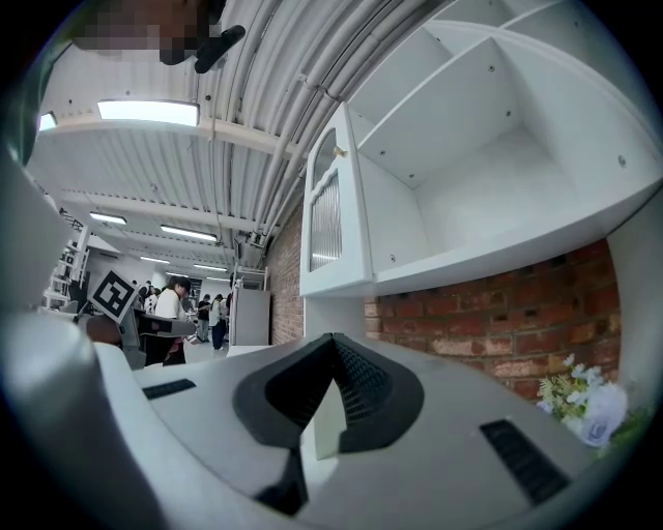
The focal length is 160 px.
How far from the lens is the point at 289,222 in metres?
2.222

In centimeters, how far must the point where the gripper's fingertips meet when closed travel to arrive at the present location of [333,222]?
30.4

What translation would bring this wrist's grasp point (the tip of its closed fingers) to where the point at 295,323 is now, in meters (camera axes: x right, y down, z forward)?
(-0.358, 0.588, 1.323)

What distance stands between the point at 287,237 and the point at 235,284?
133.7cm

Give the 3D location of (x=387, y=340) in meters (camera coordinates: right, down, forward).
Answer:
(0.211, 0.321, 0.549)

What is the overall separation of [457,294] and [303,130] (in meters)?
1.916

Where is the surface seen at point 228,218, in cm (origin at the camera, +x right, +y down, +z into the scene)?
(-214.3, -78.7, 281.2)

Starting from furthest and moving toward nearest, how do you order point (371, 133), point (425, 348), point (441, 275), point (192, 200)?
point (192, 200) → point (425, 348) → point (371, 133) → point (441, 275)

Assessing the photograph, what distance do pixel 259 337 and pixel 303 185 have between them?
2285 millimetres

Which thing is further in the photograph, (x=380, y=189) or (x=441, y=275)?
(x=380, y=189)

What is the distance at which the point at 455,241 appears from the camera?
13.78 inches

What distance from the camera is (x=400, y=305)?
1.746 ft

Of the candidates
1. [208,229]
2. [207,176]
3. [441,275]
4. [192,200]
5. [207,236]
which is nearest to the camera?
[441,275]

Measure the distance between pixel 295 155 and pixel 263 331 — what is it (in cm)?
240.7

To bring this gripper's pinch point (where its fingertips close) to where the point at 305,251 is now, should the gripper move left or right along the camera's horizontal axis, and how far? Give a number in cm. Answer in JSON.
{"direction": "left", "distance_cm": 8.3}

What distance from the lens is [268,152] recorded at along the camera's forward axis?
1437mm

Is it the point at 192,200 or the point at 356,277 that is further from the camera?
the point at 192,200

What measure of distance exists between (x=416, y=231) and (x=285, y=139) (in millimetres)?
1355

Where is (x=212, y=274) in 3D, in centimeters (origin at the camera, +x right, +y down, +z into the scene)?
(-424.3, 61.5, 472.1)

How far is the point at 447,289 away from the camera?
1.316 ft

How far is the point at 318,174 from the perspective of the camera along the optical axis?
1.756 ft

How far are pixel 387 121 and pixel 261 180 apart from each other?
2291 millimetres

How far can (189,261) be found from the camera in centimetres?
414.5

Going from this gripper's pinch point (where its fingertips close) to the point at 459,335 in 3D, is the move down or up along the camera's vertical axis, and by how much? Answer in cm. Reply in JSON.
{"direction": "down", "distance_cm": 16.7}

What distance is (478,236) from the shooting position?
30.1 centimetres

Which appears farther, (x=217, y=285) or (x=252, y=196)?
(x=217, y=285)

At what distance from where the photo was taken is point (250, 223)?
3055 millimetres
